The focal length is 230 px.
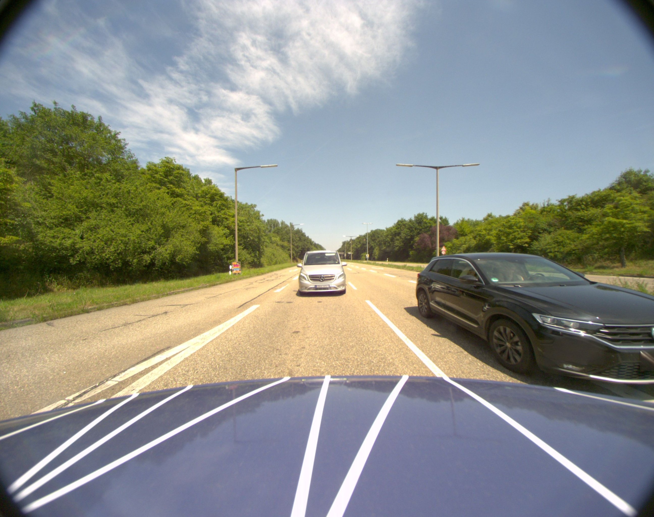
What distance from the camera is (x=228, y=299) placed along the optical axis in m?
9.54

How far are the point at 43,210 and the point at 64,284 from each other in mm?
4223

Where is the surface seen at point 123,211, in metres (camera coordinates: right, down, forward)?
(-12.05, -2.93, 13.51)

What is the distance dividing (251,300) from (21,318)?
598 cm

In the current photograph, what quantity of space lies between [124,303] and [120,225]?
7.08 m

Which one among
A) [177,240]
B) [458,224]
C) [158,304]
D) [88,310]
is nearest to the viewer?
[88,310]

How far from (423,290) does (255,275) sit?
18.3 m

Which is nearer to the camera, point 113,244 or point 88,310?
point 88,310

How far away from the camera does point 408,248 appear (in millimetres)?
65841

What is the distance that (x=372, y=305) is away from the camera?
754cm

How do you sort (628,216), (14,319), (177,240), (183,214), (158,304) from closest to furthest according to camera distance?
(14,319) < (158,304) < (177,240) < (183,214) < (628,216)

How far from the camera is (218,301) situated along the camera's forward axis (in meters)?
9.09

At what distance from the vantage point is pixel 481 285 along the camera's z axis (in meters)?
4.36

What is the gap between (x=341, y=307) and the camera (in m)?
7.54

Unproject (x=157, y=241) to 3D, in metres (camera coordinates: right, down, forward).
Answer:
(-10.59, -1.21, 14.26)

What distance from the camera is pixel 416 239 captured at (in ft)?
194

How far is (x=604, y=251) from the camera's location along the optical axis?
2130cm

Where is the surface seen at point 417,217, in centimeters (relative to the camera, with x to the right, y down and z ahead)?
(2427, -1174, 6218)

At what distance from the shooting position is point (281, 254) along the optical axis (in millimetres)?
63766

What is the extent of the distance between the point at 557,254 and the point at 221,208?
3637 cm

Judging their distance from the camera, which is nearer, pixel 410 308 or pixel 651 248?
pixel 410 308

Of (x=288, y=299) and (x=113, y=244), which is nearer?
(x=288, y=299)

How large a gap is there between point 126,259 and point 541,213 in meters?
46.0
